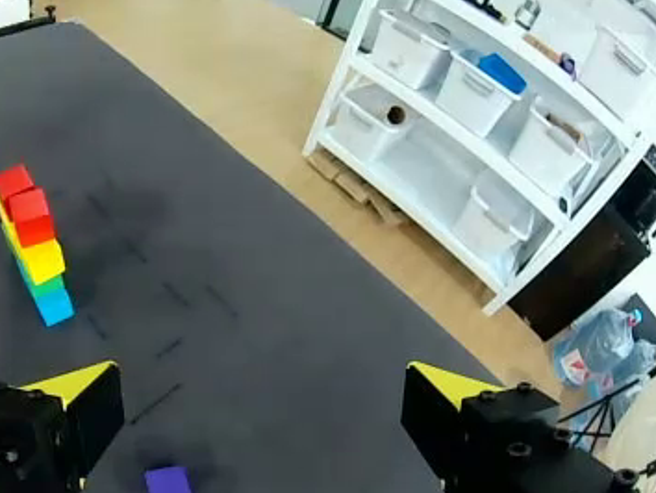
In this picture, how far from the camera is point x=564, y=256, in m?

I'd say 1.429 m.

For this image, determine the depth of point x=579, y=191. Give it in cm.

Roughly 138.5 cm.

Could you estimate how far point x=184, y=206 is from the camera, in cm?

Looks like 43.6 cm.

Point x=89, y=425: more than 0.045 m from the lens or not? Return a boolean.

true

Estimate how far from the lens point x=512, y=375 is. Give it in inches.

57.6 in or so.

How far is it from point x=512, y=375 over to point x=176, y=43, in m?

Approximately 2.605 m.

